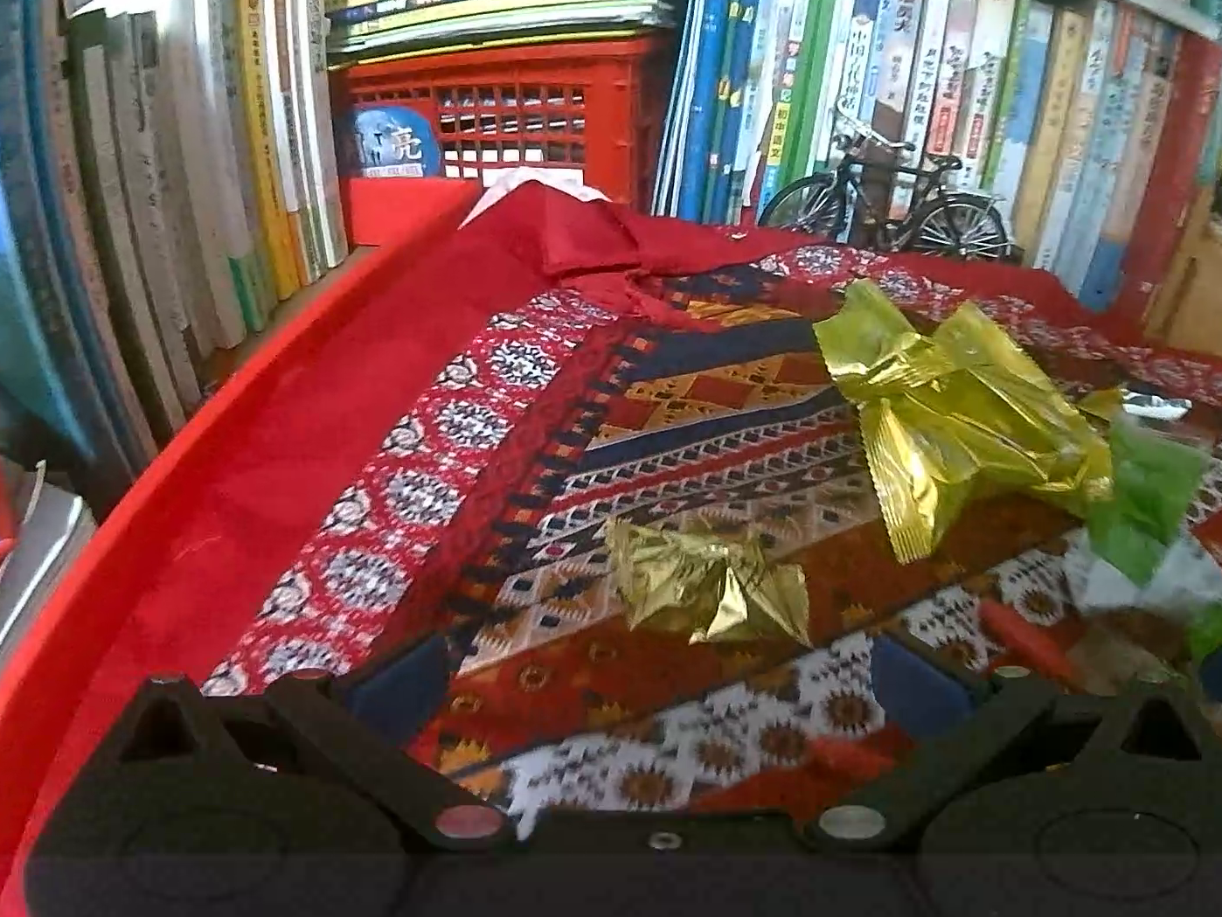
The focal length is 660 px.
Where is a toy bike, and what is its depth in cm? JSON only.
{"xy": [887, 204], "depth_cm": 38.0}
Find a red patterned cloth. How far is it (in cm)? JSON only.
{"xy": [512, 466], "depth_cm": 24.6}
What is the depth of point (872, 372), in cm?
22.9
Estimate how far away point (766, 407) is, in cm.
28.0
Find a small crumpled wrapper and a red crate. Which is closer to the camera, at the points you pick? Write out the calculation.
Small crumpled wrapper: pixel (707, 574), depth ≈ 19.5 cm
Red crate: pixel (512, 116), depth ≈ 35.8 cm
Compare the depths: 19.5 < 35.8
Closer to the camera: small crumpled wrapper
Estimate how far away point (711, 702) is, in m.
0.18
